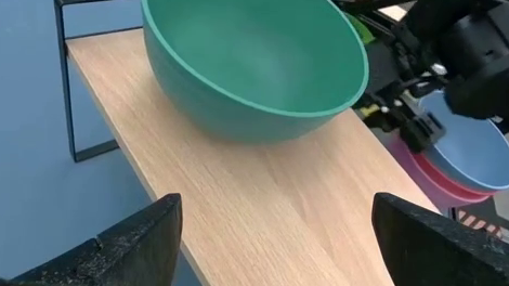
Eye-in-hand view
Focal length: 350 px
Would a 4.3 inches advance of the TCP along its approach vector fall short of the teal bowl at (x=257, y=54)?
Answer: Yes.
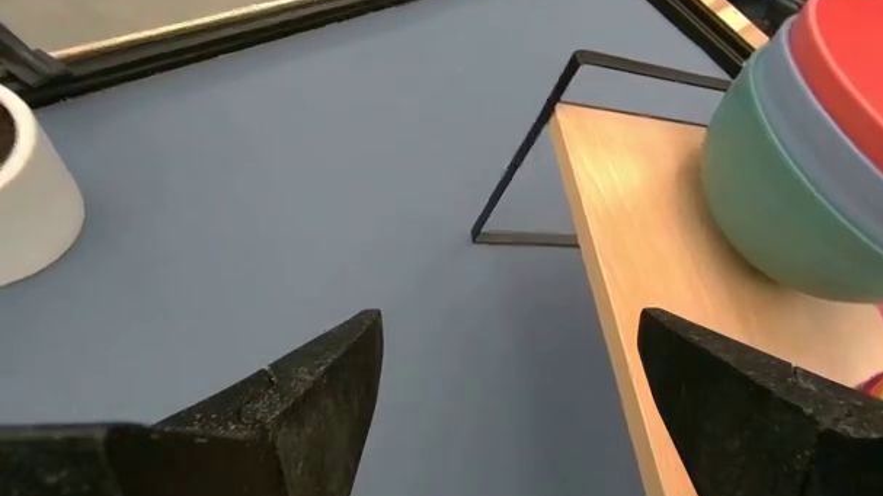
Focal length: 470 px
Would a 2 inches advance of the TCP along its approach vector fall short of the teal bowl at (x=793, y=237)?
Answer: Yes.
